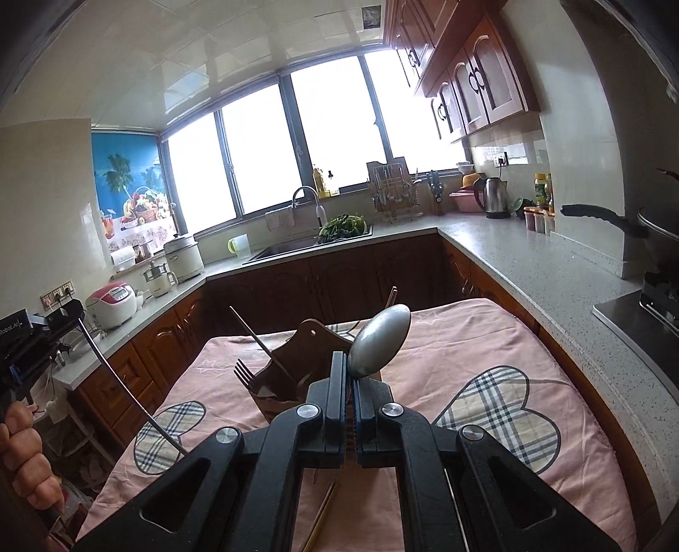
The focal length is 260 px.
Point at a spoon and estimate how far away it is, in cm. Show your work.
Location: (380, 338)
Edges: (349, 373), (409, 309)
Span in pixels = sqrt((409 - 349)^2 + (373 - 309)^2) = 88 px
Real span: about 3.7 cm
Distance from the camera = focal length * real span / span in pixels = 260 * 3.7 / 88 = 10.9 cm
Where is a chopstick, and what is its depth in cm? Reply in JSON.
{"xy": [270, 353], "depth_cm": 33.2}
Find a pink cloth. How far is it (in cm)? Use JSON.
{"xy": [451, 344], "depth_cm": 47.7}
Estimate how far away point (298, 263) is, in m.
1.423
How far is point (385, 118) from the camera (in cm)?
171.6
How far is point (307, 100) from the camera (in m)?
1.710
